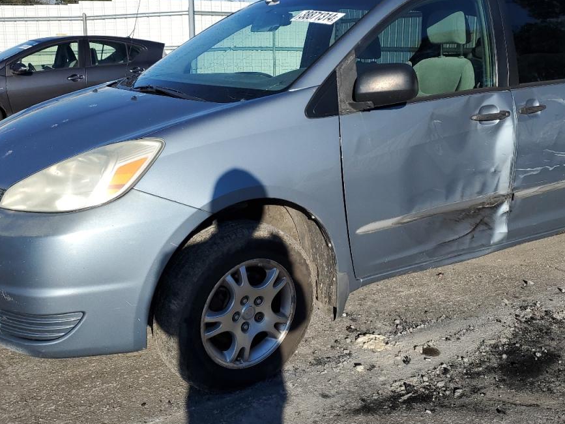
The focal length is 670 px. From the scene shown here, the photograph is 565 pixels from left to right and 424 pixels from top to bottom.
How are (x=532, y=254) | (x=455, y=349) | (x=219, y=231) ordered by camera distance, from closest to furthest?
(x=219, y=231)
(x=455, y=349)
(x=532, y=254)

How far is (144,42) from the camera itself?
10691 millimetres

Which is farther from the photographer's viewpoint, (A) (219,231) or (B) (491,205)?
(B) (491,205)

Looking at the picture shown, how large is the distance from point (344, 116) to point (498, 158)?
982 mm

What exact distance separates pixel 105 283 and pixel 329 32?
1.62 m

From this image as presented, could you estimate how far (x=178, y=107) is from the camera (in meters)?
2.99

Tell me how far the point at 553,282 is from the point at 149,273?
8.97ft

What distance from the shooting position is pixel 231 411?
9.25ft

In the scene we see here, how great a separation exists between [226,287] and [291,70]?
1.06 metres

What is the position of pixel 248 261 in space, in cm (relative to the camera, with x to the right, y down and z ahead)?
(-14, 20, 280)

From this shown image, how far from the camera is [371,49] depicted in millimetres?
3135

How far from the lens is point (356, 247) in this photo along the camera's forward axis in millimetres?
3110

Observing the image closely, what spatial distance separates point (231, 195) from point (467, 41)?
1.65 m

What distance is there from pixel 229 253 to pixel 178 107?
73cm

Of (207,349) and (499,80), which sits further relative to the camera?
(499,80)

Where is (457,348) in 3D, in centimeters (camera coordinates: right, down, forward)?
(87, 67, 331)

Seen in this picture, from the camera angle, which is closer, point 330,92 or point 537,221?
point 330,92

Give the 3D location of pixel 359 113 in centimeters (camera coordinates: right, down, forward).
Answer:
(35, -45, 302)

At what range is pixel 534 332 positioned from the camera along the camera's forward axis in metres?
3.47

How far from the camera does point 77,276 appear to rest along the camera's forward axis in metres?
2.52

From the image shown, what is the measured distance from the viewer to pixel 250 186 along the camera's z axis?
274 centimetres

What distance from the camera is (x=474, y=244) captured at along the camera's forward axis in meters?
3.55

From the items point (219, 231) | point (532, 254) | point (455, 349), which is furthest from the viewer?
point (532, 254)
